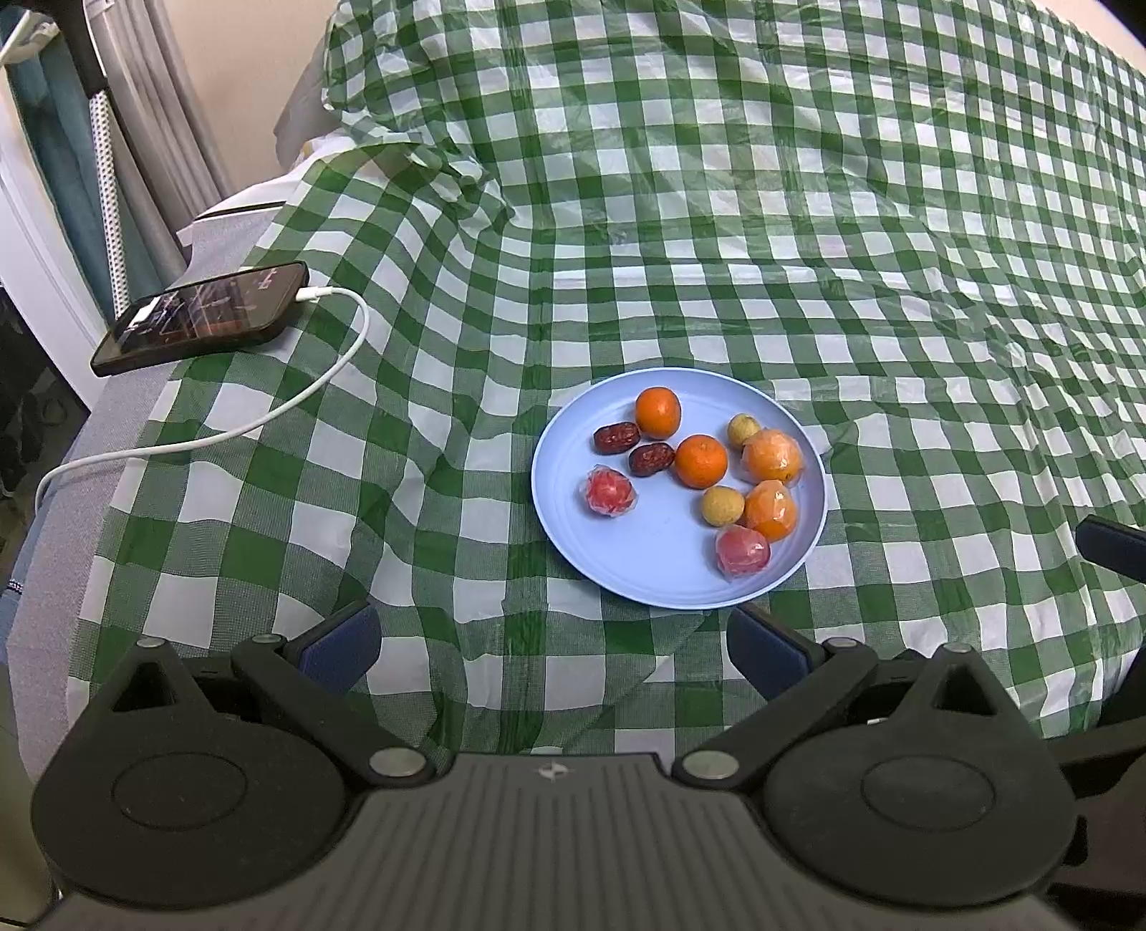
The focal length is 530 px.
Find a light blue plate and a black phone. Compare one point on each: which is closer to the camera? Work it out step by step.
Light blue plate: pixel (644, 566), depth ≈ 32.3 cm
Black phone: pixel (204, 315), depth ≈ 26.6 cm
Compare the depths: 26.6 < 32.3
Closer: black phone
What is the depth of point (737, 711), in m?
0.265
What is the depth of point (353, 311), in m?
0.334
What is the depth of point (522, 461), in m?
0.378
